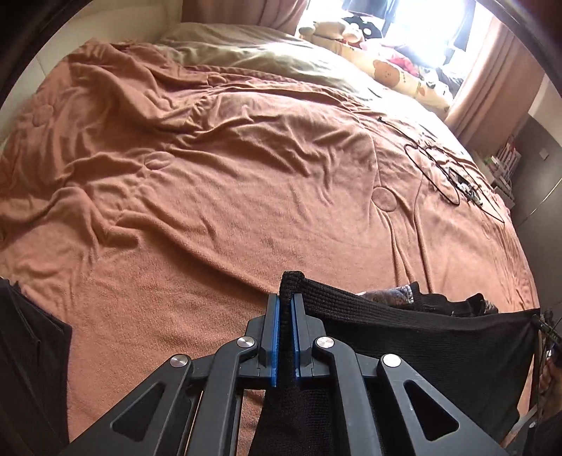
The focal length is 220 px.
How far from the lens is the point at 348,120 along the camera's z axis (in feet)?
1.45

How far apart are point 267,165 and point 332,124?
0.612ft

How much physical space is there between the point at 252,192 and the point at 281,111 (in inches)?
8.57

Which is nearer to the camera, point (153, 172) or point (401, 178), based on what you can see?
point (153, 172)

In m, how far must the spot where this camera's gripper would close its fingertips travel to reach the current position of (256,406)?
0.11

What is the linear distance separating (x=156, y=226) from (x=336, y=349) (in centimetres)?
23.3

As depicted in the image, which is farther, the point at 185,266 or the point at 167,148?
the point at 167,148

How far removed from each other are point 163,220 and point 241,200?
10.6 cm

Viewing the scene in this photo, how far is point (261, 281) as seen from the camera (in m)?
0.22

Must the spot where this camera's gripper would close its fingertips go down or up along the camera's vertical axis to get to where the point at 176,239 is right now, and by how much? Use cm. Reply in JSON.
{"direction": "up", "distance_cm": 3.9}

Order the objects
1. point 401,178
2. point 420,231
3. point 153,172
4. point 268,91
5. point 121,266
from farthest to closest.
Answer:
1. point 268,91
2. point 401,178
3. point 420,231
4. point 153,172
5. point 121,266

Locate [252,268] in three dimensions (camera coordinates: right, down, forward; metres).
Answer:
(-0.032, 0.028, 0.231)

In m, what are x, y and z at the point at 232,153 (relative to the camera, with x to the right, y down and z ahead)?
(-0.082, -0.149, 0.330)

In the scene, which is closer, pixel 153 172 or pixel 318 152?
pixel 153 172

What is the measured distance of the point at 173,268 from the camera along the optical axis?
20.8 cm

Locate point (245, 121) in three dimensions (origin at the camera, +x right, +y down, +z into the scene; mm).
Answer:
(-67, -222, 348)

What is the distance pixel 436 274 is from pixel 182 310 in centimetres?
36.1

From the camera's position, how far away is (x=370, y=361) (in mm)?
64

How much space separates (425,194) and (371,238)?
209 millimetres

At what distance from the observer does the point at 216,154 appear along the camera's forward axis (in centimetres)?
32.3

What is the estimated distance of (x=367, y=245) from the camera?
11.39 inches

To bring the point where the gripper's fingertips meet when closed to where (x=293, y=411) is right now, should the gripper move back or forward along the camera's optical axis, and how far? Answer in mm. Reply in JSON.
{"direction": "back", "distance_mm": 37}

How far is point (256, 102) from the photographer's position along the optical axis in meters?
0.38

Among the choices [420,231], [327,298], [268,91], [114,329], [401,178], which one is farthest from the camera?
[268,91]

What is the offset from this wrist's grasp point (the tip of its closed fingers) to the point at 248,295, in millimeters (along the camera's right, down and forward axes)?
(-34, 18, 81)

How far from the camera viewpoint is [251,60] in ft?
1.61

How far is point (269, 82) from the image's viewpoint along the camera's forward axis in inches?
19.38
